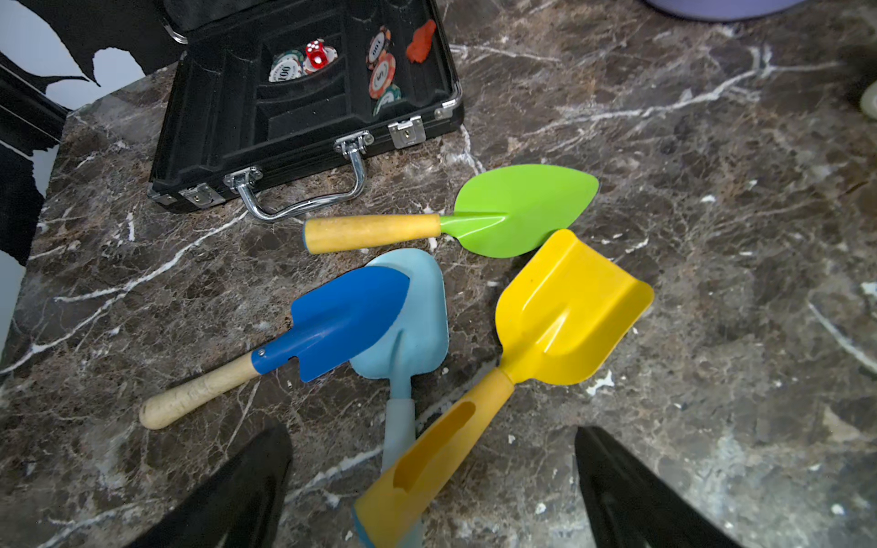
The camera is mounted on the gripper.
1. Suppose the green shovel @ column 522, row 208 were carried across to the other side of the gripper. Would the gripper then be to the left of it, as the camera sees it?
no
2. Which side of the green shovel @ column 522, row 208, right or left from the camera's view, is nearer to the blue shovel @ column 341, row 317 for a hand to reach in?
left
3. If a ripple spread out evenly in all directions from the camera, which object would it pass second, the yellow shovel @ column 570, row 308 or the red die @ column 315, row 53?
the red die
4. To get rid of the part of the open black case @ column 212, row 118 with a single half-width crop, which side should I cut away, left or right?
left
